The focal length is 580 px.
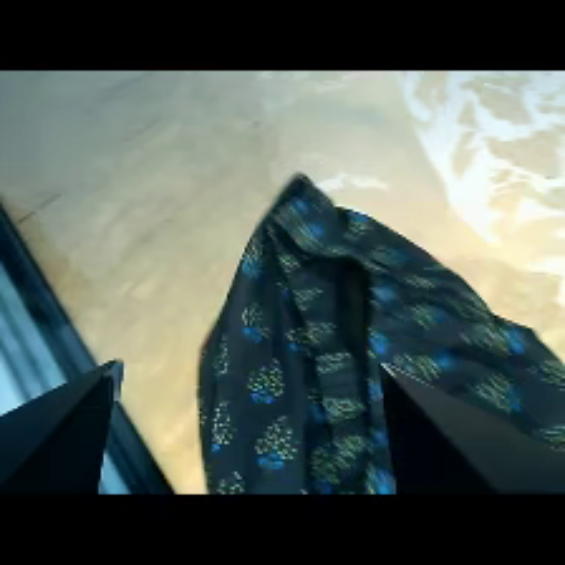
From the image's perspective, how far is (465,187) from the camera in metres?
0.46

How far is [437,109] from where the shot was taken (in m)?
0.50

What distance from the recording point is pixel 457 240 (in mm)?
442

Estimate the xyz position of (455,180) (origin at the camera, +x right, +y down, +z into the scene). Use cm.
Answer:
(16.8, -10.7, 46.4)

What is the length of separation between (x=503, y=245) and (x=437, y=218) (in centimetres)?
5.4

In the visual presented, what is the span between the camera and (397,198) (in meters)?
0.47

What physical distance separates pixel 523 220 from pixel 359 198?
0.415ft

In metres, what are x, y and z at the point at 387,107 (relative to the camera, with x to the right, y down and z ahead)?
(0.127, -0.185, 0.518)

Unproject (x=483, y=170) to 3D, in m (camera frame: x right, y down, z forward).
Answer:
(0.189, -0.114, 0.460)

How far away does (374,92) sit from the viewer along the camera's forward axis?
1.738 ft

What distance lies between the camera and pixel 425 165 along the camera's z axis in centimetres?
48.0

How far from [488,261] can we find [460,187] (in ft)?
0.23

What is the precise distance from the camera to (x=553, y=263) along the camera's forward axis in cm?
41.0

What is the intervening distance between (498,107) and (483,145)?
0.04m

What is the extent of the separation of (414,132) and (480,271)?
0.15 meters

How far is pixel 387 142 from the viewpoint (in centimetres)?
50.2

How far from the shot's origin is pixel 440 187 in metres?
0.47

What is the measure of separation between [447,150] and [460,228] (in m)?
0.08
